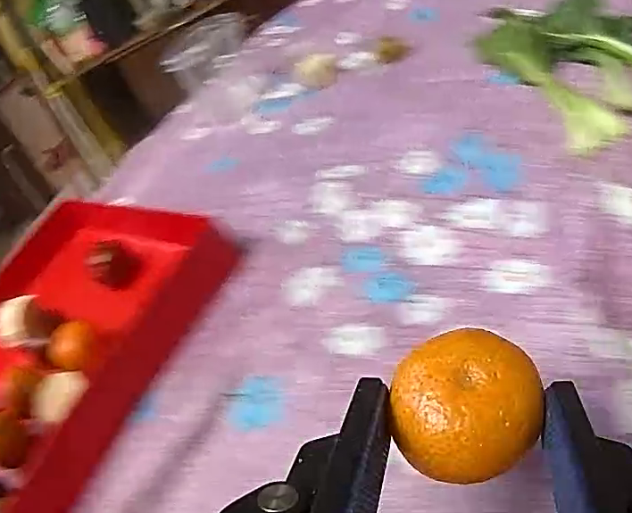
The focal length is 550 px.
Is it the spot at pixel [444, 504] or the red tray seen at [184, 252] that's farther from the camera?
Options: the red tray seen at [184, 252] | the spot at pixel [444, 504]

the red tray seen at [184, 252]

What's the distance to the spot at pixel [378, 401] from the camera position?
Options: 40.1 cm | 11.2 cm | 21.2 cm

11.2 cm

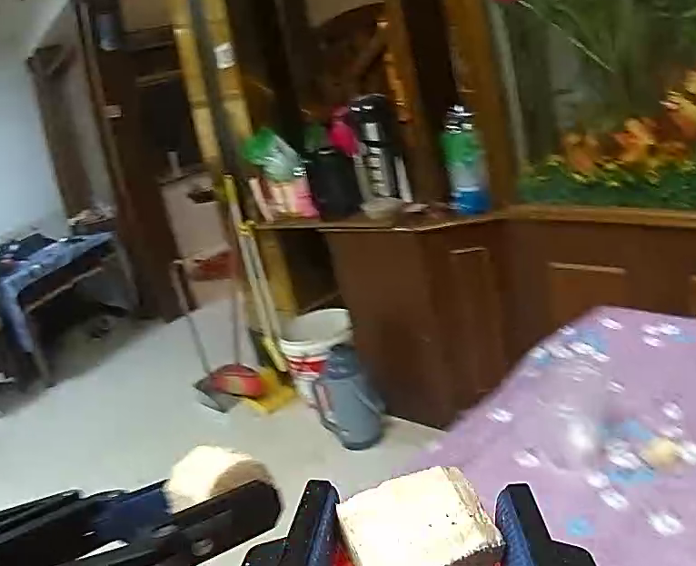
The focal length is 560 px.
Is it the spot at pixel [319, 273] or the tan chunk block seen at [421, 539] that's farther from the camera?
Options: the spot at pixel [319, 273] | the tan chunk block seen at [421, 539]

the spot at pixel [319, 273]

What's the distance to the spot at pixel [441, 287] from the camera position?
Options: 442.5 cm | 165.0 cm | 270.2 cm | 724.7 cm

165.0 cm

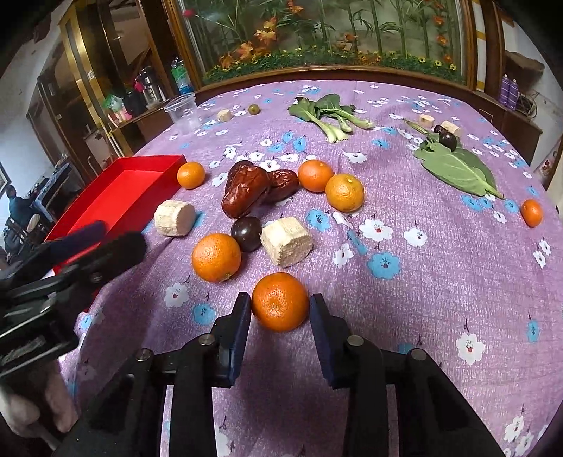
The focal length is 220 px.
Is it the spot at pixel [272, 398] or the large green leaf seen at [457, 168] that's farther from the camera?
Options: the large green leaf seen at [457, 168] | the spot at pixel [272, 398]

the large green leaf seen at [457, 168]

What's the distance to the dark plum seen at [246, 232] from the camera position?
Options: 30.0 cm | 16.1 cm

16.1 cm

